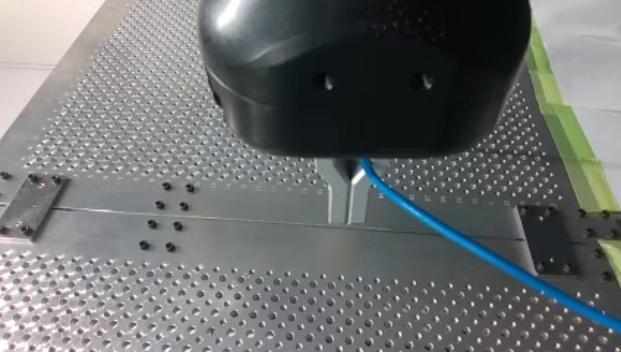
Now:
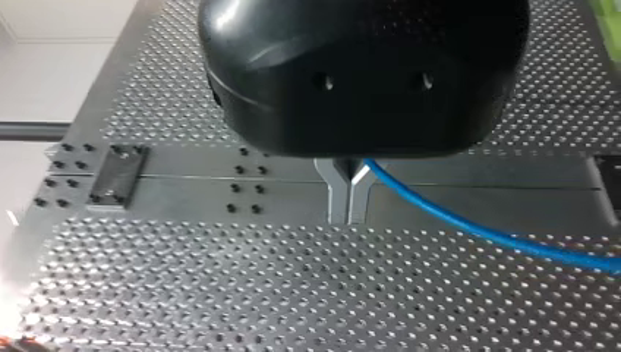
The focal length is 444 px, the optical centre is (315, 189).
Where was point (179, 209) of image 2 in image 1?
[90, 244]
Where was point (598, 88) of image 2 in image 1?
[527, 139]
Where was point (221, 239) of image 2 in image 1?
[129, 279]
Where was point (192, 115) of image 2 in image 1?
[120, 147]
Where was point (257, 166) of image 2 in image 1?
[178, 202]
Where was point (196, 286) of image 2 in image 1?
[94, 329]
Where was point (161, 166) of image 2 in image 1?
[79, 198]
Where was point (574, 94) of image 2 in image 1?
[503, 144]
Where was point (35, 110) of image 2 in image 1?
out of view
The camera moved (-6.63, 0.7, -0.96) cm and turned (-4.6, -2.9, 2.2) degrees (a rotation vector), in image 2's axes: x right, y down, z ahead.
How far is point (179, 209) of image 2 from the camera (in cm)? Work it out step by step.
In image 1: (90, 244)
Lens distortion: small
Without the rotation = (90, 244) rotated by (4.6, 2.9, -2.2) degrees = (121, 215)
Disparity in x = 121 - 179 = -58 px
Pixels from centre = 121 - 315 = -194 px
Depth = (focal length × move right - pixels from centre × move ahead) / disparity = (444 × (-6.63) - (-194) × (-0.96)) / (-58) = (-2943.72 - 186.24) / (-58) = -3129.96 / (-58) = 54.0 cm
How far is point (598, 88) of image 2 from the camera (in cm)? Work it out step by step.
In image 1: (527, 139)
Lens distortion: small
Without the rotation = (527, 139) rotated by (4.6, 2.9, -2.2) degrees = (556, 92)
Disparity in x = 556 - 598 = -42 px
Pixels from centre = 556 - 315 = 241 px
Depth = (focal length × move right - pixels from centre × move ahead) / disparity = (444 × (-6.63) - 241 × (-0.96)) / (-42) = (-2943.72 - (-231.36)) / (-42) = -2712.36 / (-42) = 64.6 cm
